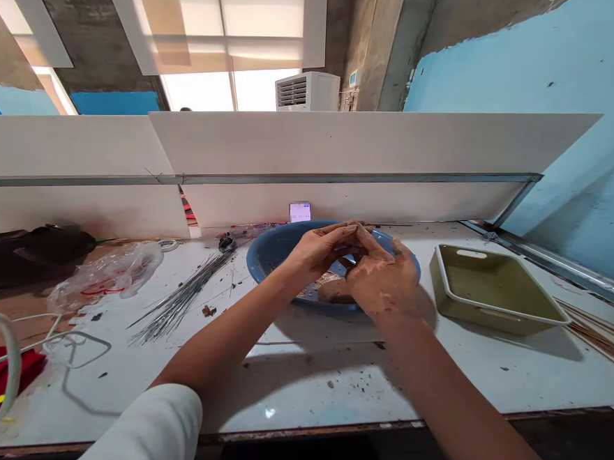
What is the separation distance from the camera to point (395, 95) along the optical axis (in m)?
1.78

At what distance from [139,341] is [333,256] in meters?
0.45

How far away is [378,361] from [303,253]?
311 mm

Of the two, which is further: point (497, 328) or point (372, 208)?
point (372, 208)

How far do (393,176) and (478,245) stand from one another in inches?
18.68

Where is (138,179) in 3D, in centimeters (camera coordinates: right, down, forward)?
(-54.8, -21.6, 64.5)

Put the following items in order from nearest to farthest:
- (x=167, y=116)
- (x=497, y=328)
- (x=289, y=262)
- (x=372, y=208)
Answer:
(x=289, y=262)
(x=497, y=328)
(x=167, y=116)
(x=372, y=208)

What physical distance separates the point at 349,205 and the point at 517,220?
3.015 feet

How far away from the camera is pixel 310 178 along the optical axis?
69.2cm

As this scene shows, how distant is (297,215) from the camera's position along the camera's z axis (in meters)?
0.83

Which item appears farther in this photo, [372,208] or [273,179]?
[372,208]

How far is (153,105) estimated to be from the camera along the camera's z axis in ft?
10.74

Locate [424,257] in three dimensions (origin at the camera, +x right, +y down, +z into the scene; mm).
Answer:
(381, 120, 754)

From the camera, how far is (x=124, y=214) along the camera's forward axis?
28.51 inches

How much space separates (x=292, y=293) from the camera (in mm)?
335

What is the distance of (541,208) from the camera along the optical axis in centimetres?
105.7

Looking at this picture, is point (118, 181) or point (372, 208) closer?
point (118, 181)

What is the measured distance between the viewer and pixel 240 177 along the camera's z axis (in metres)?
0.67

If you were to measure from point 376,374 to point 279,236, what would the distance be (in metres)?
0.43

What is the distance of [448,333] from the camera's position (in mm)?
482

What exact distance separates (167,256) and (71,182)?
455 millimetres

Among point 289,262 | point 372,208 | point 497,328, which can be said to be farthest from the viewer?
point 372,208

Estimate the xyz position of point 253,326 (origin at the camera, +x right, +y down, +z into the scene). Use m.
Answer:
(-0.080, 0.191, 0.319)
